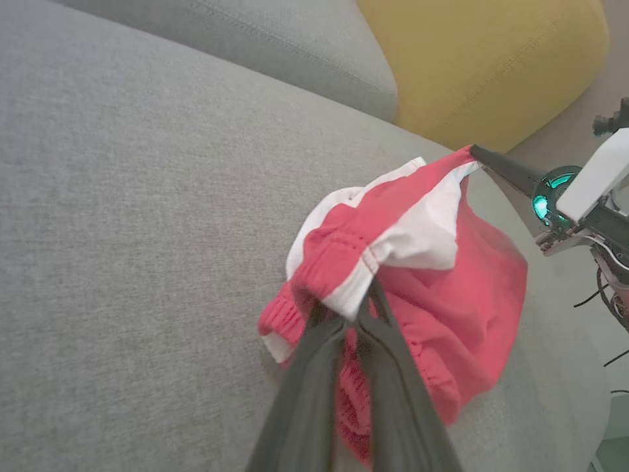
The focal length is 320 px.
Estimate depth: the point at (x=547, y=277). No need to be exact. Say it as you would aloud. Forty-seven centimetres
Estimate depth: the yellow cushion at (x=486, y=59). No need to be exact. Say it as you would aloud. Fifty-seven centimetres
Estimate depth: the point at (x=536, y=59). No need to be exact. Say it as you would aloud. Fifty-four centimetres
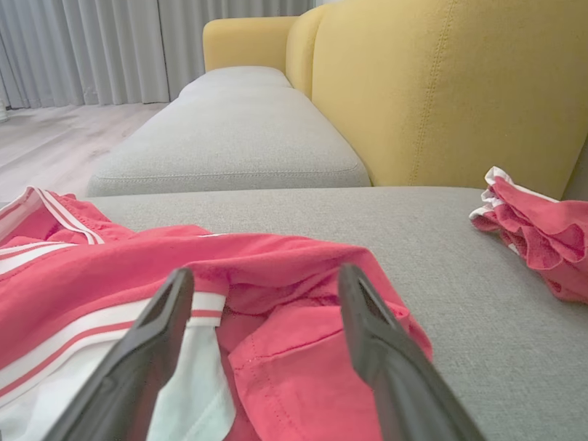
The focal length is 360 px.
Estimate depth: the yellow backrest at (x=448, y=67). No need to be exact. Say it as you would aloud. Fifty-seven centimetres
Estimate depth: the point at (x=522, y=226). No need to be exact. Say it as you would aloud. Thirty centimetres
Estimate depth: the point at (x=195, y=44). No need to be exact. Say it as you would aloud. Three hundred fifty centimetres
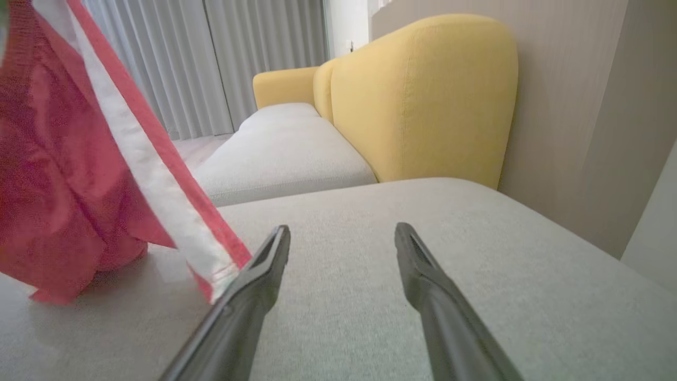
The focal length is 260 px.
Estimate depth: the point at (x=264, y=353). No need to be exact. Say it as you would aloud. Twenty-one centimetres
Estimate depth: the garment at (x=68, y=175). No need to be exact. Say it as you would aloud. Twenty-one centimetres
Estimate depth: the point at (x=86, y=368). No need to be exact. Say it as you would aloud. Twenty centimetres
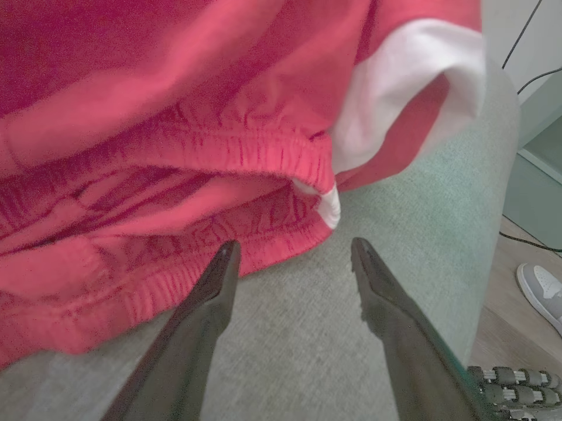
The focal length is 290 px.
Estimate depth: the point at (x=266, y=130). No need to be exact. Say it as you would aloud. Ten centimetres
Estimate depth: the point at (x=291, y=368). No need to be exact. Say it as you would aloud. Twelve centimetres
Estimate depth: the point at (x=519, y=23). No need to be exact. Say it as you would aloud. Sixty-seven centimetres
